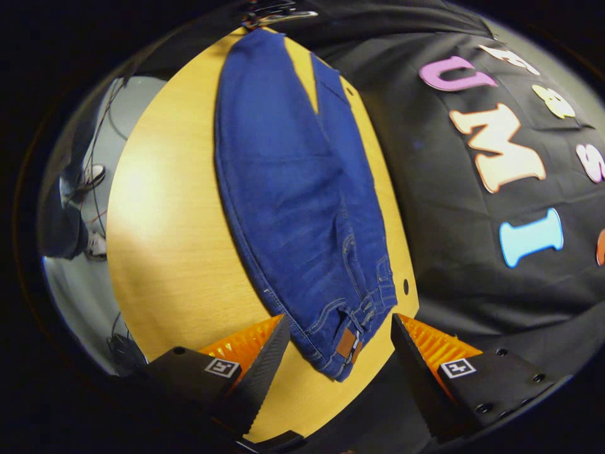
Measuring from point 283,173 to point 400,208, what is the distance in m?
0.57

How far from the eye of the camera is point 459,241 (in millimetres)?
515

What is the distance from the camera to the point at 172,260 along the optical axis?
0.13 metres

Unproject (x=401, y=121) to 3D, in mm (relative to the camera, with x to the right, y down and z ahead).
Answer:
(358, -475, 612)

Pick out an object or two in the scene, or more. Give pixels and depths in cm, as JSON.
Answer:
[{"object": "black cloth wall", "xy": [476, 284], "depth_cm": 47.7}, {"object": "jeans", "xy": [343, 341], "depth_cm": 21.2}, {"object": "wooden table", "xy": [172, 253], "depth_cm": 13.3}]

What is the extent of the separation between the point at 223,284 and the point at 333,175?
0.25m

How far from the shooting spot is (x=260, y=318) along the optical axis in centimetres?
17.1

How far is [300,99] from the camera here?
1.035 ft

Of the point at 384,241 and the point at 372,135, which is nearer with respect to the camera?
the point at 384,241

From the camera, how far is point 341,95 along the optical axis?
0.51 m

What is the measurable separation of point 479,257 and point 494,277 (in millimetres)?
111

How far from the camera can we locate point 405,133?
1.999 feet

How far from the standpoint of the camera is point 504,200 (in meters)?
0.39

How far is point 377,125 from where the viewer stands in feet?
2.26

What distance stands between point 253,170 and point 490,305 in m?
0.85

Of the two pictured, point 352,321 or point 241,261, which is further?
point 352,321

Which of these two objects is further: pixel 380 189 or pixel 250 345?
pixel 380 189

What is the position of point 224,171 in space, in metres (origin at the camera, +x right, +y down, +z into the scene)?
(-0.078, -0.060, 0.180)
